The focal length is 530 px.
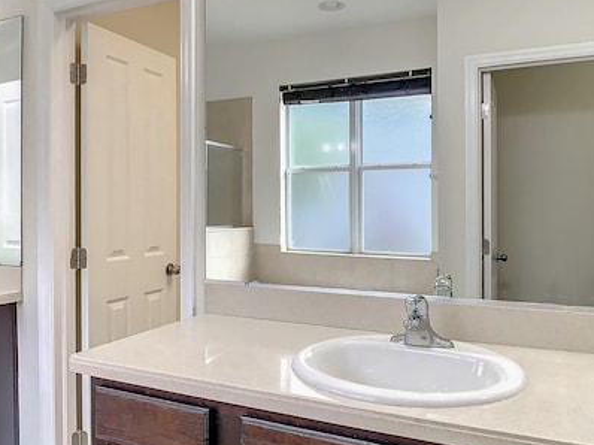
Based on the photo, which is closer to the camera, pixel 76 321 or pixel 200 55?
pixel 200 55

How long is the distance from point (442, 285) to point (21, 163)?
66.9 inches

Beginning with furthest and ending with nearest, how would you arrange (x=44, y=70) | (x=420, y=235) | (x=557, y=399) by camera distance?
(x=44, y=70), (x=420, y=235), (x=557, y=399)

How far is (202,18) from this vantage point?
5.67 ft

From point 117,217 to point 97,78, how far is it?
60 cm

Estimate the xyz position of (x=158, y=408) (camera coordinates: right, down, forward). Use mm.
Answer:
(-307, 410, 1181)

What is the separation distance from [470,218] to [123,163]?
153 cm

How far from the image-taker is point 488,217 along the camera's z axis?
1467 mm

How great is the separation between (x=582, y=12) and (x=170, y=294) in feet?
6.85

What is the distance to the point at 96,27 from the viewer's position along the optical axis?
2149 millimetres

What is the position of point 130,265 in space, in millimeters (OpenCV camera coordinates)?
(-755, 192, 2382)

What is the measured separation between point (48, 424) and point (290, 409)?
4.90 ft

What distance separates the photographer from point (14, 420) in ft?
7.09

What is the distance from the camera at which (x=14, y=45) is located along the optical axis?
6.93ft

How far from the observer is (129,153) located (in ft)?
7.73

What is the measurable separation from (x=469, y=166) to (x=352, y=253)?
0.41m

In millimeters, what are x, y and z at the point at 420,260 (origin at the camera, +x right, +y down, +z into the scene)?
(342, 105, 1514)

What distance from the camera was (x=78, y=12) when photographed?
2.01 metres

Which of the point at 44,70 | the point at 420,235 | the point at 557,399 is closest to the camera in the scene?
the point at 557,399

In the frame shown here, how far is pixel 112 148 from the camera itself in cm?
226

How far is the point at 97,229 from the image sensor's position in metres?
2.18

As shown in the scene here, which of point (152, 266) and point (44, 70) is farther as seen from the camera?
point (152, 266)

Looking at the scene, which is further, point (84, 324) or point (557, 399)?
point (84, 324)
